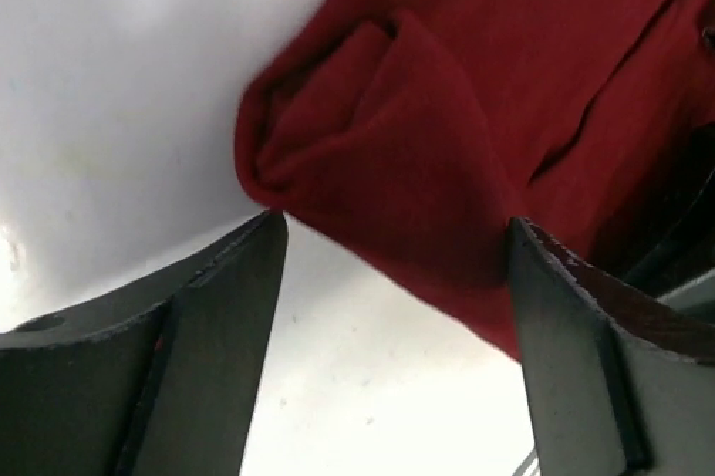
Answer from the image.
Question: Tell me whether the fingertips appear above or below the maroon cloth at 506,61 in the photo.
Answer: Below.

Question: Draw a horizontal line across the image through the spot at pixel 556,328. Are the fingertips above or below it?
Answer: Above.

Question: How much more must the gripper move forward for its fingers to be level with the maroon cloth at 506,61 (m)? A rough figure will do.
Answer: ~0.06 meters.

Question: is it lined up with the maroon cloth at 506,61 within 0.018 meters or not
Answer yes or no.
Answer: No.

